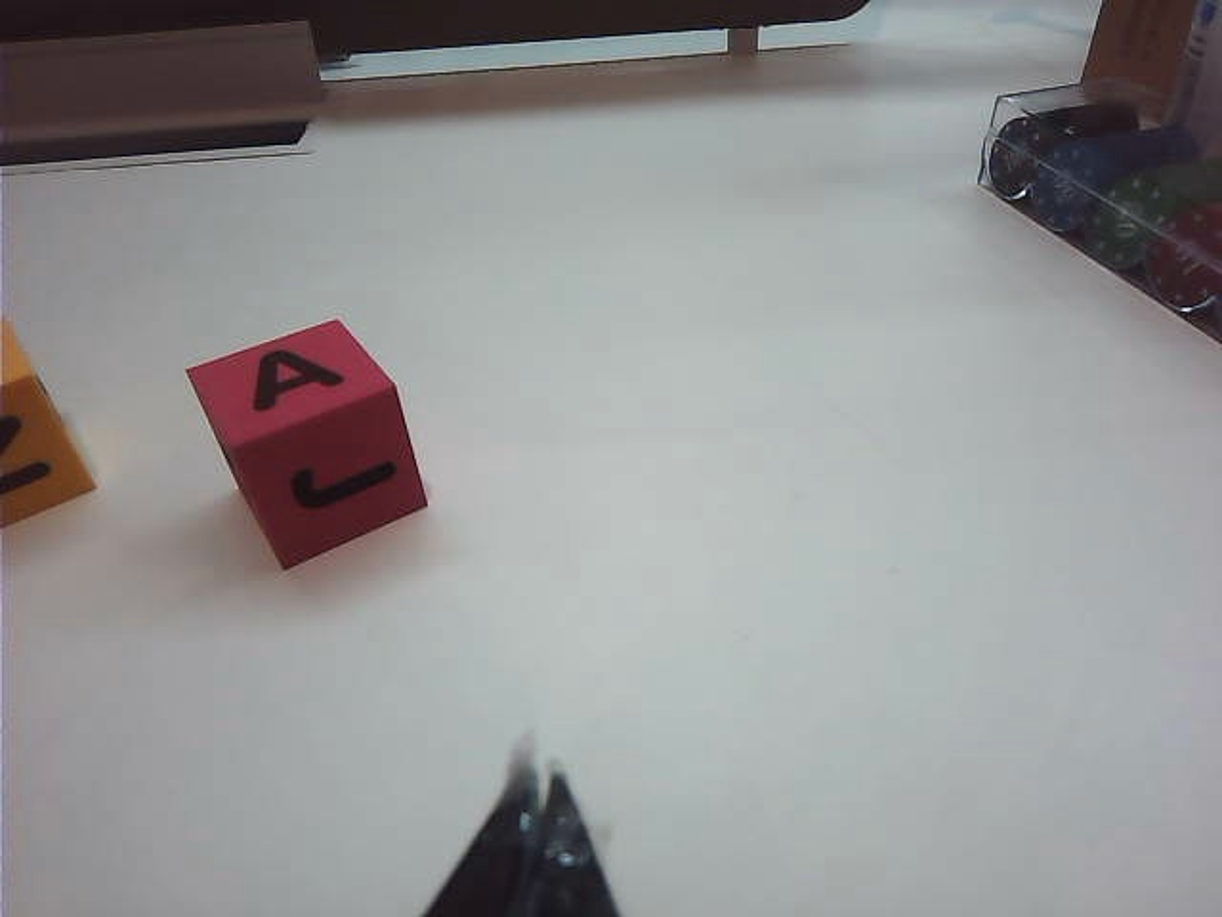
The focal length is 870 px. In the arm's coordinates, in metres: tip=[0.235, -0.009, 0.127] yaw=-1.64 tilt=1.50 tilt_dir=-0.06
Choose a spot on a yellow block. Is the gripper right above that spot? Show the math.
Yellow block: pixel (35, 446)
Going straight down, the gripper lands: below the image
Error right in the image ≈ -0.197 m
Error up in the image ≈ 0.178 m
Image right, in the arm's axes = (cos(yaw), sin(yaw)) = (cos(-1.64), sin(-1.64)) = (-0.069, -0.998)
Image up, in the arm's axes = (-sin(yaw), cos(yaw)) = (0.998, -0.069)
Move = error right * image right + error up * image up = -0.197 * (-0.069, -0.998) + 0.178 * (0.998, -0.069) = (0.191, 0.184) m
Goal = tip + move = (0.235, -0.009) + (0.191, 0.184) = (0.426, 0.175) m
Length of the move = sqrt(0.191^2 + 0.184^2) = 0.265 m
Lined up (within 0.02 m)? 0.265 >= 0.02, so no
